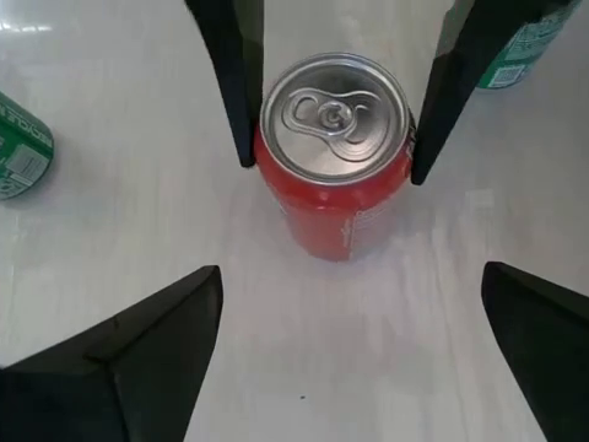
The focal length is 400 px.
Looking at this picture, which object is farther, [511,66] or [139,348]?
[511,66]

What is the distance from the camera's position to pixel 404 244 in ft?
0.822

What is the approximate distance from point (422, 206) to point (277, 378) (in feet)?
0.465

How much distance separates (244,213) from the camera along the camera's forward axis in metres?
0.268

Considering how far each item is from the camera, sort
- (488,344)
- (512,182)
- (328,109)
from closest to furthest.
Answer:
(328,109)
(488,344)
(512,182)

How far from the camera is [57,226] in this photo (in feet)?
0.918

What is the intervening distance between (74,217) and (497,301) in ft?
0.902

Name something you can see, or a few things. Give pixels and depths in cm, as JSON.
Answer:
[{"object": "can", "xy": [336, 146], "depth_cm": 14.3}]

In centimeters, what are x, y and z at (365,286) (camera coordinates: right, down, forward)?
(4.5, 4.1, 24.6)

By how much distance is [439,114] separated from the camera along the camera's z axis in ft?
0.484

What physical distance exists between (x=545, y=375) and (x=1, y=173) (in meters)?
0.300

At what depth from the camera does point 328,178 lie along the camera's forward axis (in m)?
0.140

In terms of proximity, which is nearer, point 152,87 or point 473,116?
point 473,116

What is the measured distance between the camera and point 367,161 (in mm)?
140

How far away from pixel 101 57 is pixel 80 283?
17.7cm

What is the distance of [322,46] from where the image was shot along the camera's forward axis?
29.8 cm

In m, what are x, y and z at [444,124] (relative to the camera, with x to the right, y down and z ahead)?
(0.059, -0.038, 0.150)

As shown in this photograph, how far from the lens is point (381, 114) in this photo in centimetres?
14.4
